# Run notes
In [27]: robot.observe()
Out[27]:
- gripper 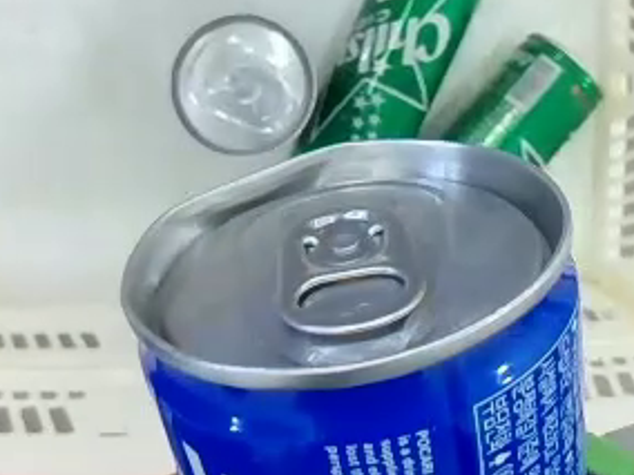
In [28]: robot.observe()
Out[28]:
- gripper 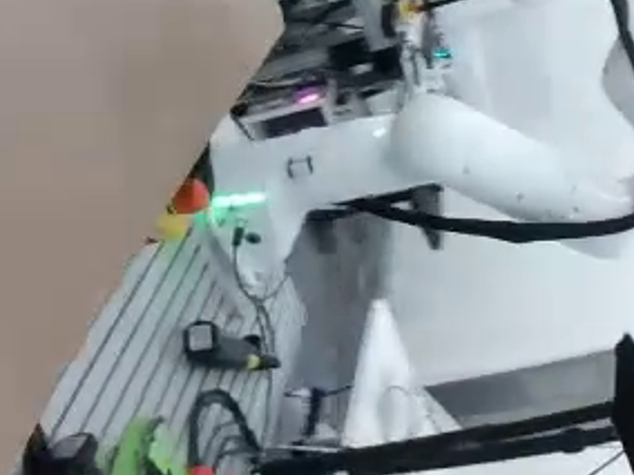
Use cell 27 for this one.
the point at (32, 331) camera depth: 15.0 inches.
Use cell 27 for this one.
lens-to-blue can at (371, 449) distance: 3.3 inches.
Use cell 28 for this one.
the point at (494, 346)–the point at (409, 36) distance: 61.6 inches.
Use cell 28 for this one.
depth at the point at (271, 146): 44.8 inches.
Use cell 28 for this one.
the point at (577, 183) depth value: 38.0 inches.
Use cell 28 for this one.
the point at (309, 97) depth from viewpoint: 123.1 inches.
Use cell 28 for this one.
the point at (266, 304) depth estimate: 50.5 inches.
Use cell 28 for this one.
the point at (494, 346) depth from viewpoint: 143.9 inches.
